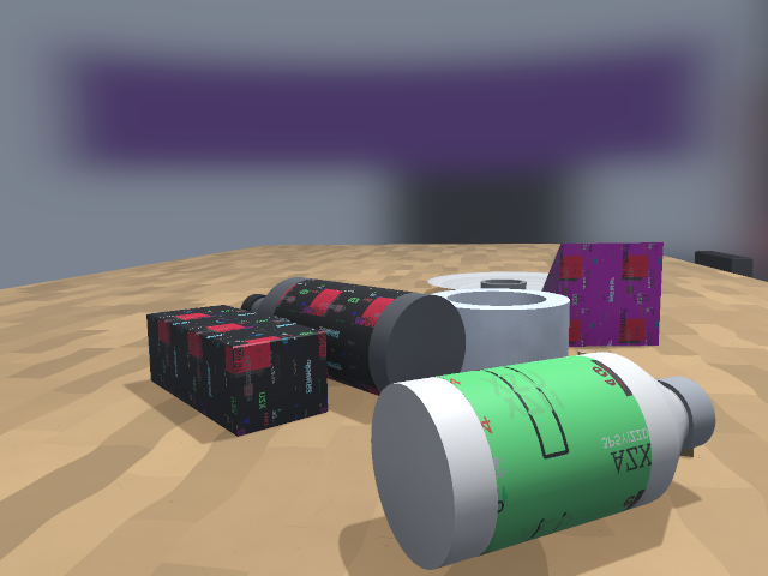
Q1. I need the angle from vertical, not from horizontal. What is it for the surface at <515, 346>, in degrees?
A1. 0°

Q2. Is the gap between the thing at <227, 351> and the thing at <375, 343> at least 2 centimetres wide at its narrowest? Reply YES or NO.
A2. NO

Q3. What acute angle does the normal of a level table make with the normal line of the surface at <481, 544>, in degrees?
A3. 60°

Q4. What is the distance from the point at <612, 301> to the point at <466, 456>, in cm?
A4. 36 centimetres

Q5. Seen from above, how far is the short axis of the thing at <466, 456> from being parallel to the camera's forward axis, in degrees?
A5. 25°

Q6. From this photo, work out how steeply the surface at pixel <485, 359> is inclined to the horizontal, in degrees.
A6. 90°

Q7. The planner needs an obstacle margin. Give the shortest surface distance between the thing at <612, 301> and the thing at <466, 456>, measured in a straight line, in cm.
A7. 23 centimetres

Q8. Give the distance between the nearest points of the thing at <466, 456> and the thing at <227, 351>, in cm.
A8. 11 centimetres

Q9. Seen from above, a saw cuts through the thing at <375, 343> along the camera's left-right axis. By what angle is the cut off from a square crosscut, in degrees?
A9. 41°

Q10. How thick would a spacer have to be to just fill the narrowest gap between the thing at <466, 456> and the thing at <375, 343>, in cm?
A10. 9 centimetres

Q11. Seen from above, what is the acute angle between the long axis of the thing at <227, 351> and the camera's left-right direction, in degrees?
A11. 51°

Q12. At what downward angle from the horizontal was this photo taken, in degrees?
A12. 8°

